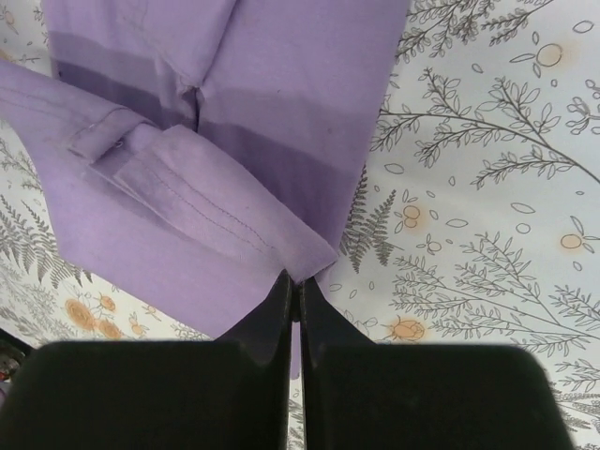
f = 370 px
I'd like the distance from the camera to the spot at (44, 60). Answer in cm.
25.8 cm
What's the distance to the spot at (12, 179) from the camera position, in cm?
33.2 cm
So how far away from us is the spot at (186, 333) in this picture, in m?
0.330 m
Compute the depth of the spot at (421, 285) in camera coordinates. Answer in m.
0.223 m
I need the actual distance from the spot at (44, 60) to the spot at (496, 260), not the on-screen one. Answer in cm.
32.5 cm
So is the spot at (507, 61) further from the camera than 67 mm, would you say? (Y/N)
Y
